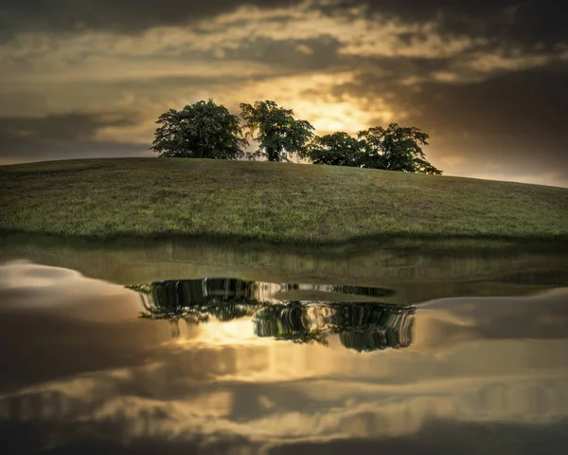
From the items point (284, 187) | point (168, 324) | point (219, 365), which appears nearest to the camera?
point (219, 365)

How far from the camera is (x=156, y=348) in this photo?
17.0ft

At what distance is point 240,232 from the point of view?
17344 millimetres

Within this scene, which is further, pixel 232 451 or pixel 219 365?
pixel 219 365

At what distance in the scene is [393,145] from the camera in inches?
2694

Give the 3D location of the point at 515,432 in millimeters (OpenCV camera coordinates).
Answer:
(1817, 1609, 3484)

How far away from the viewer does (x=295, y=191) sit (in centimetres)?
2789

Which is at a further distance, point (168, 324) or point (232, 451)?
point (168, 324)

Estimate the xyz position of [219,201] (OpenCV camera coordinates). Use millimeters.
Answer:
(-3457, -1388, 23656)

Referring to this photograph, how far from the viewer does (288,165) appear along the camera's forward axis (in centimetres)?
4253

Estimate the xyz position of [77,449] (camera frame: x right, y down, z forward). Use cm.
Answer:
(-150, 161, 322)

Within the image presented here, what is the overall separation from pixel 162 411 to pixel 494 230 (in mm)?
20124

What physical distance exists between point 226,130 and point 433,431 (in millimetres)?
60165

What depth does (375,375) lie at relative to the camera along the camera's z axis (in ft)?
14.7

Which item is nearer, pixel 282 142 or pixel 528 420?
pixel 528 420

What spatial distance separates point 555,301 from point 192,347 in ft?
22.1

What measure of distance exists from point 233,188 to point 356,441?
991 inches

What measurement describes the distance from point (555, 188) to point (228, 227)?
38.8m

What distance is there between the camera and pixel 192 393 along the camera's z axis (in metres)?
4.04

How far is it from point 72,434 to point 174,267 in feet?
25.6

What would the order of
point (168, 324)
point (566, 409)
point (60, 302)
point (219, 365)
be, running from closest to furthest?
point (566, 409), point (219, 365), point (168, 324), point (60, 302)

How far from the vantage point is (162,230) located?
17.5 meters

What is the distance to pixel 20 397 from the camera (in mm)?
3965
